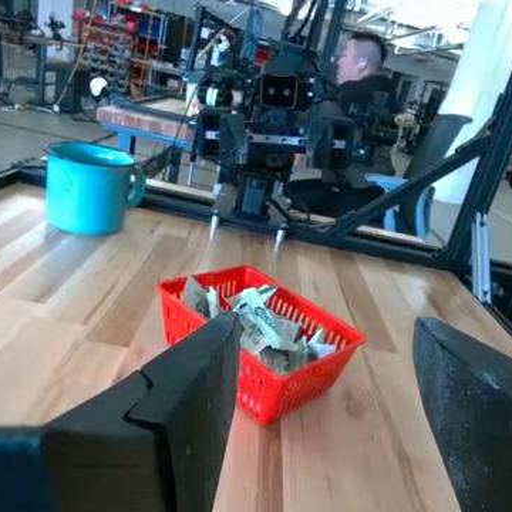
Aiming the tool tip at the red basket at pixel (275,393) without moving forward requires 0.023 metres left and 0.144 metres down.
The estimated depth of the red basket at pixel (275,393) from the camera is 0.326 metres.
